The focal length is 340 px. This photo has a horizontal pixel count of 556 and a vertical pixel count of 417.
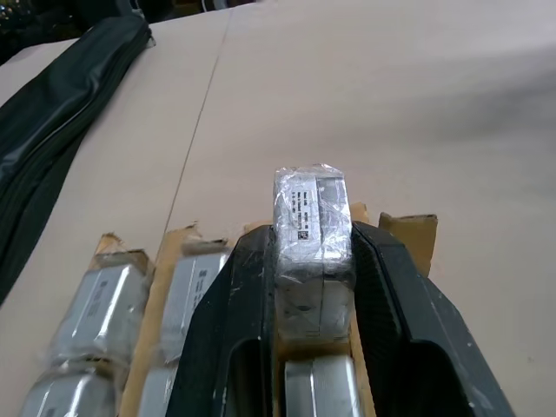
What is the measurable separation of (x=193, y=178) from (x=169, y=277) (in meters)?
0.12

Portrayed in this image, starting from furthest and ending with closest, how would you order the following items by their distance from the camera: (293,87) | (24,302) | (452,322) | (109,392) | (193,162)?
(293,87) > (193,162) > (24,302) > (109,392) > (452,322)

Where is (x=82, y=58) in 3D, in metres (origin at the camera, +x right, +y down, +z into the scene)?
(-0.222, -0.172, 0.385)

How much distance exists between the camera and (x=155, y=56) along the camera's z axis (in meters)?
0.45

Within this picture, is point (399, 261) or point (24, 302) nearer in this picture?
point (399, 261)

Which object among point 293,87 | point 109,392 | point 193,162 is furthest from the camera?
point 293,87

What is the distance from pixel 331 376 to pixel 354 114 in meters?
0.22

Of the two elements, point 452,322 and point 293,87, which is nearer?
point 452,322

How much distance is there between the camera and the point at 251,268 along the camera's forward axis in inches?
2.97

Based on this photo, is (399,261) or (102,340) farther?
(102,340)

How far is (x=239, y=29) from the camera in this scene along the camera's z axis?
470 mm

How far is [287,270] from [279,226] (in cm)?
1.4

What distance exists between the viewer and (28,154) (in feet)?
0.87

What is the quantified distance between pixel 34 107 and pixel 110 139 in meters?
0.07

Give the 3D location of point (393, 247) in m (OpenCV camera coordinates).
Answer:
(0.027, 0.009, 0.080)

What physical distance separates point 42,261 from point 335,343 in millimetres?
213

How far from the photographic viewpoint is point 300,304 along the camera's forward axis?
95 millimetres

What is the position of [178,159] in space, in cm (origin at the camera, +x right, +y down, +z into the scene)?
(-8.2, -4.1, 28.5)

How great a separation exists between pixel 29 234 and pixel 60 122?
11.4 centimetres

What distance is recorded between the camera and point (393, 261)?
0.07m

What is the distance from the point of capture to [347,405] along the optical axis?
101mm

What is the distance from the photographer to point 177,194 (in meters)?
0.25

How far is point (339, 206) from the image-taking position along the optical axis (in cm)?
9.8
